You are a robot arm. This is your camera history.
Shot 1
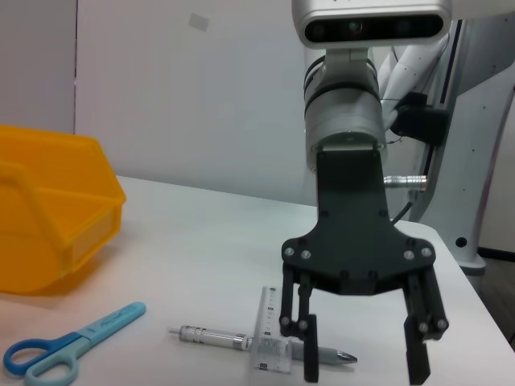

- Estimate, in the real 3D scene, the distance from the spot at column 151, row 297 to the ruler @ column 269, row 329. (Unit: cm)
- Around 11.5cm
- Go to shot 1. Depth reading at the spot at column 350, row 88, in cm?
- Around 32.9cm
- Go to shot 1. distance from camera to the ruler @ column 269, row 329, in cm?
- Around 41.2cm
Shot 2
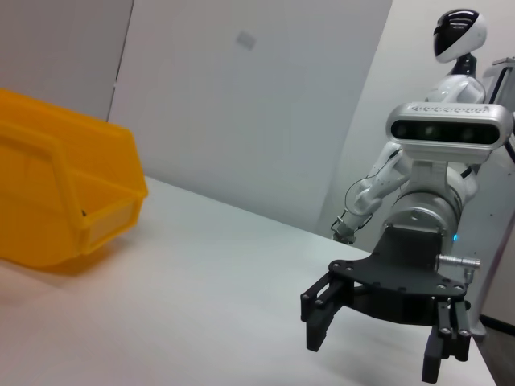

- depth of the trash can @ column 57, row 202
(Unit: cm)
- Around 40.0cm
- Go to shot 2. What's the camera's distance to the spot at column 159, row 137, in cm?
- Around 85.0cm
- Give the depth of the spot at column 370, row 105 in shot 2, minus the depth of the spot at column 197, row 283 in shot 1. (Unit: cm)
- 196.7cm
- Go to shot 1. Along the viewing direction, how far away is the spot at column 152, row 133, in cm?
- Around 83.4cm
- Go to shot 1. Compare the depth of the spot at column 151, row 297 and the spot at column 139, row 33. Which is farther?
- The spot at column 139, row 33
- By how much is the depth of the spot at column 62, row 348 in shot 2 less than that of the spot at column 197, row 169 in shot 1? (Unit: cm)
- 50.5cm
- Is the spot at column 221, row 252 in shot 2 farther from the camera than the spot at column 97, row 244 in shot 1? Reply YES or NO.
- YES
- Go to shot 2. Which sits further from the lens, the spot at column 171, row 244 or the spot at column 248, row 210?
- The spot at column 248, row 210
